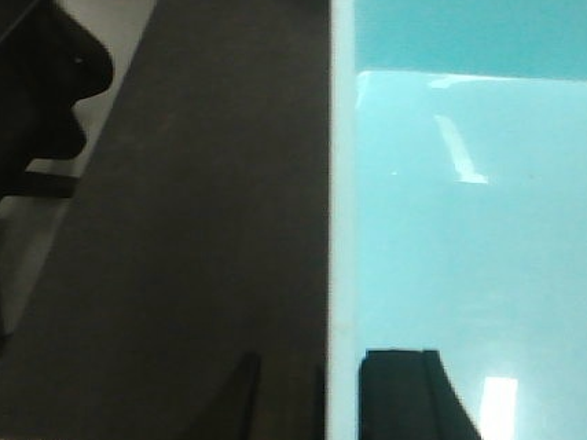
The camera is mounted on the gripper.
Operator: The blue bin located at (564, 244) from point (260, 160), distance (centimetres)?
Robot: 46 cm
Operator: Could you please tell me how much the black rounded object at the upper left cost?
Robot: I'm afraid the photo can't show what it cost.
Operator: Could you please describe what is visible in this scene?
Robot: A smooth, light blue surface with a raised pale rim fills the right side, with bright reflections on it. To the left is a dark, plain area, with a black rounded object at the upper left edge. Dark shapes, possibly parts of the gripper, show along the bottom.
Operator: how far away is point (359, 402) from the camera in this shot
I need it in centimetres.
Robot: 10 cm
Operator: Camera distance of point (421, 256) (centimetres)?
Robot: 23 cm
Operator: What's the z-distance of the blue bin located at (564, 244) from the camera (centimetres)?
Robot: 21 cm
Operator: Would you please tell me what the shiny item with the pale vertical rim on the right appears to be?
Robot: It appears to be a light blue plastic bin or tray.
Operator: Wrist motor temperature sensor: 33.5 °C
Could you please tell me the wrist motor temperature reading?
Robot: It reads 33.5 °C.
